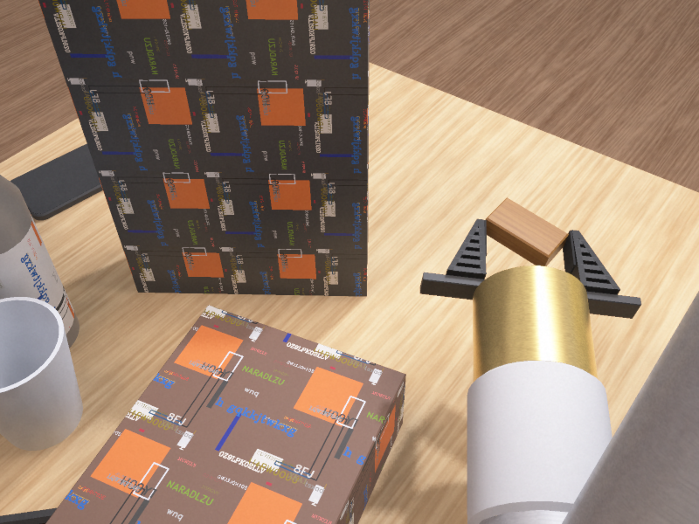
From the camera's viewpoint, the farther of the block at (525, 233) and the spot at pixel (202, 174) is the spot at pixel (202, 174).
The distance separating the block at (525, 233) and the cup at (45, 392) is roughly 32.5 centimetres.
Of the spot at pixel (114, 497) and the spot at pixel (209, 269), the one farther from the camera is the spot at pixel (209, 269).
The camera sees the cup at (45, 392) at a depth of 47.5 centimetres.
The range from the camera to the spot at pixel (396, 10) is 220.6 centimetres.
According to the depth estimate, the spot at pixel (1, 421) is 47.9 centimetres from the camera.
